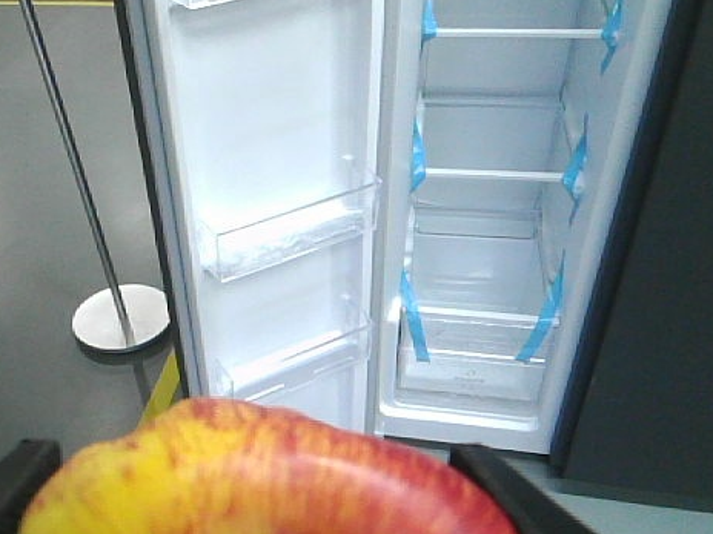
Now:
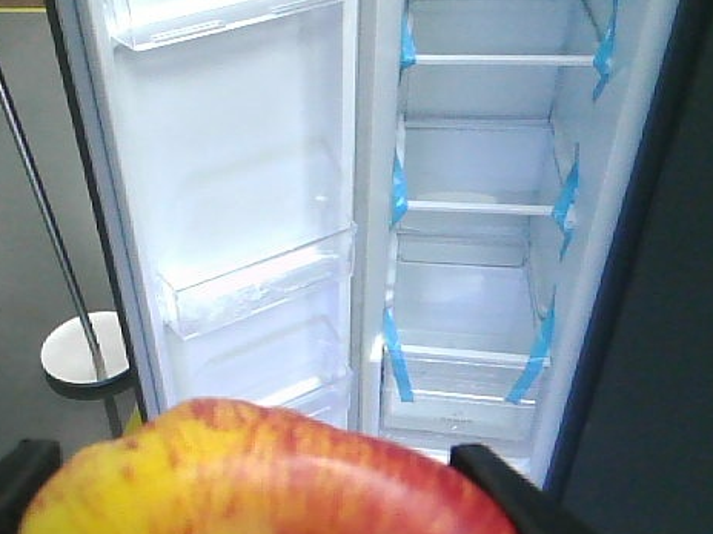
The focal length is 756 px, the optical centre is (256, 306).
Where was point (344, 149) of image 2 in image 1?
[371, 110]
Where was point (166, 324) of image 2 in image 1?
[205, 269]
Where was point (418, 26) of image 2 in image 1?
[438, 4]
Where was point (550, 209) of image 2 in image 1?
[560, 176]
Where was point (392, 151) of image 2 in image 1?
[412, 120]
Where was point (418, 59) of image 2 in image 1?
[439, 32]
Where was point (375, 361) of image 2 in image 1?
[393, 321]
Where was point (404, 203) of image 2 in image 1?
[423, 170]
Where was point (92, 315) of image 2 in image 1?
[123, 287]
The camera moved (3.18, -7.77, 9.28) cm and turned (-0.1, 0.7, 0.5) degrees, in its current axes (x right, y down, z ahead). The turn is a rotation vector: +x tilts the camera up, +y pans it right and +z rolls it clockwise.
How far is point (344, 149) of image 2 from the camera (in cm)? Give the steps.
Same point in image 1: (371, 110)
Lens distortion: small
Without the rotation = (371, 110) rotated by (0.1, -0.7, -0.5) degrees = (360, 108)
Shift in y = 108 - 149 = -41 px
Pixels from centre = 108 - 306 = -198 px
Depth = (focal length · move down - pixels from centre · move ahead) / shift = (756 · (-7.77) - (-198) · 9.28) / (-41) = (-5874.12 - (-1837.44)) / (-41) = -4036.68 / (-41) = 98.5 cm
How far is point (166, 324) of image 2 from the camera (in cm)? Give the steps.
Same point in image 1: (205, 269)
Lens distortion: small
Without the rotation = (205, 269) rotated by (0.1, -0.7, -0.5) degrees = (195, 268)
Shift in y = 268 - 324 = -56 px
Pixels from centre = 268 - 306 = -38 px
Depth = (focal length · move down - pixels from centre · move ahead) / shift = (756 · (-7.77) - (-38) · 9.28) / (-56) = (-5874.12 - (-352.64)) / (-56) = -5521.48 / (-56) = 98.6 cm
